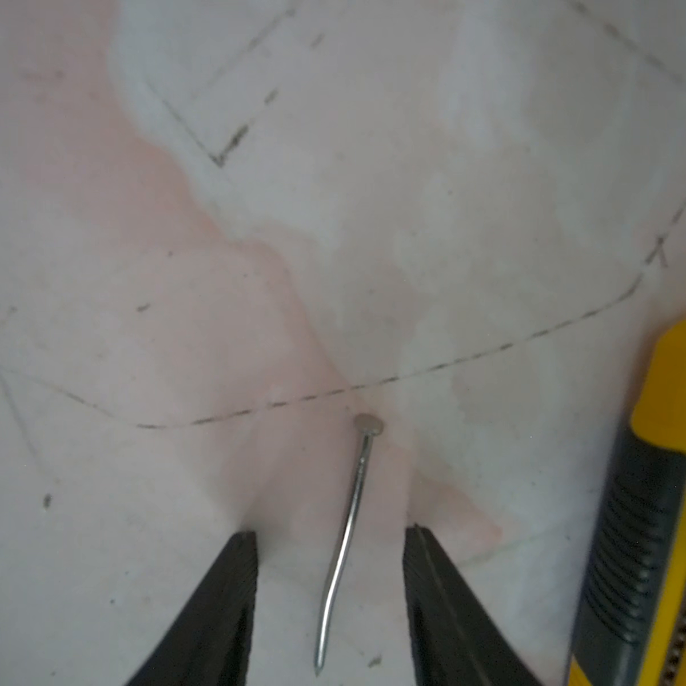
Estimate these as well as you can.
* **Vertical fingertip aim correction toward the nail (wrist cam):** up
